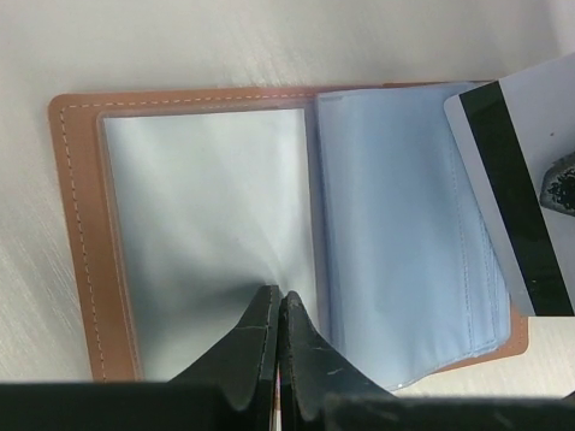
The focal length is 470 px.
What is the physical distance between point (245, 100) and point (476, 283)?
0.10 meters

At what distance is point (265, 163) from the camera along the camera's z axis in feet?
0.47

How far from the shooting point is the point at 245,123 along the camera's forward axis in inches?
5.60

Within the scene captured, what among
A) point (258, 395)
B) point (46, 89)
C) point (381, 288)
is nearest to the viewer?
point (258, 395)

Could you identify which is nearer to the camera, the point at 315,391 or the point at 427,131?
the point at 315,391

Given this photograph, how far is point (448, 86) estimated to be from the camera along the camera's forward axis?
0.525 ft

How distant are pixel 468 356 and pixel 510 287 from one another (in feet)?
0.10

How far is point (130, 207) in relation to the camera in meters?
0.13

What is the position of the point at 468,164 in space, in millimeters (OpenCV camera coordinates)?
(60, -17, 159)

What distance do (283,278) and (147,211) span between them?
0.05 meters

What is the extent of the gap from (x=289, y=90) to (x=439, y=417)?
0.13 meters

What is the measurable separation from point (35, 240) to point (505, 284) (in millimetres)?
155

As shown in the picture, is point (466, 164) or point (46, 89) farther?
point (466, 164)

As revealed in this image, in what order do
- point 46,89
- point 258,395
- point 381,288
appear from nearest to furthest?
point 258,395
point 46,89
point 381,288

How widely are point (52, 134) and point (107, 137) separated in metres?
0.01

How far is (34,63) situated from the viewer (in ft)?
0.41

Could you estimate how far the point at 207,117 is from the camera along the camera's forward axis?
139 mm

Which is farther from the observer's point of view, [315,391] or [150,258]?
[150,258]

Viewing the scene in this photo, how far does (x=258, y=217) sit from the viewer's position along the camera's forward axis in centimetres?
14.5

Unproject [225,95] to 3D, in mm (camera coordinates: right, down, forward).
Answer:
(-19, -35, 141)

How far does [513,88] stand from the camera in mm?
139

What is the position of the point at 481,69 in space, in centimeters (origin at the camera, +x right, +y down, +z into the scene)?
(6.8, -5.1, 17.0)

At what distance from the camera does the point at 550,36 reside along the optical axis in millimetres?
177
